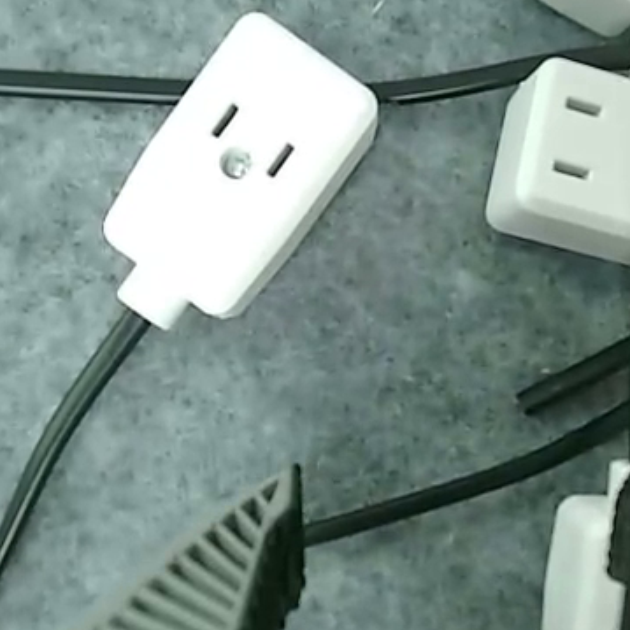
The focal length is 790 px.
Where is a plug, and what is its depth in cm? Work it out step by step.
Position in the image: (274, 123)
Edges: (139, 312), (322, 57)
Size in pixels = √((322 − 139)² + (312 − 57)²) = 314 px
Physical size ≈ 4.8 cm
Depth = focal length × physical size / size in pixels = 790 × 4.8 / 314 = 12.1 cm
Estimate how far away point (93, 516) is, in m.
0.136
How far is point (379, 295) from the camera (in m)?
0.137
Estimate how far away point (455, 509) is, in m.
0.140
